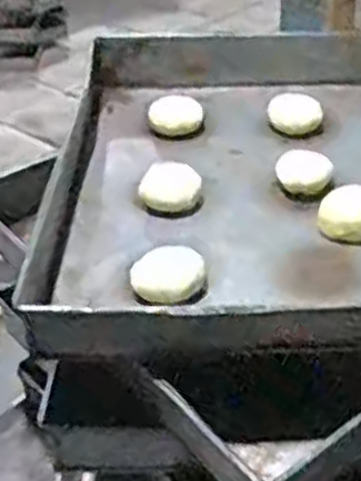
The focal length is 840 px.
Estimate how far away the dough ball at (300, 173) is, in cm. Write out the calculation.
Endpoints: (274, 170), (333, 170)
Real span ≈ 5.6 cm
Span in pixels = 333 - 274 = 59 px
Depth = focal length × real span / span in pixels = 840 × 5.6 / 59 = 79.7 cm
